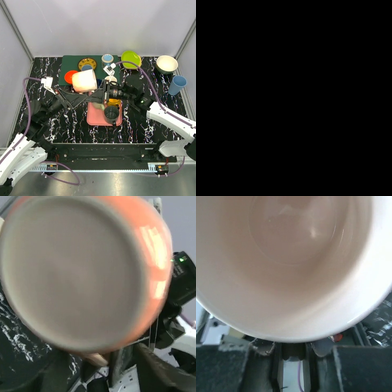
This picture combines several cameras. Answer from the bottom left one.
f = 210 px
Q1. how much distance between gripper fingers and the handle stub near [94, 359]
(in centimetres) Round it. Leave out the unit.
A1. 1

